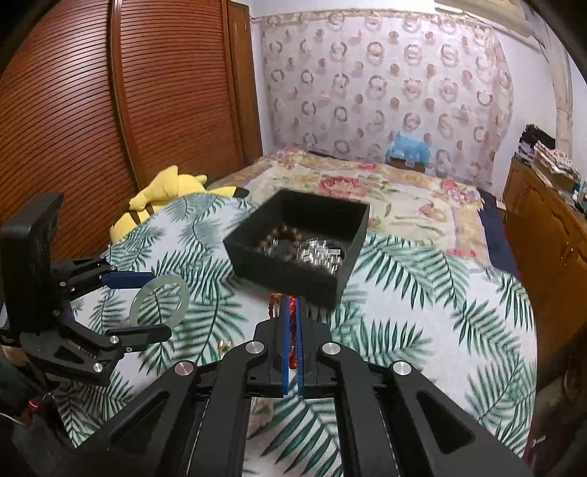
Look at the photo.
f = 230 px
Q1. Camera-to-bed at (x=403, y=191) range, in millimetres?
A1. 1021mm

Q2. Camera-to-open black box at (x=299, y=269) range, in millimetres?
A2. 200mm

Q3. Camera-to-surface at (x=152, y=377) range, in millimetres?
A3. 169mm

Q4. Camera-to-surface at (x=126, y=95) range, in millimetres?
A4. 577mm

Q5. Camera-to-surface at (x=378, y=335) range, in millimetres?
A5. 193mm

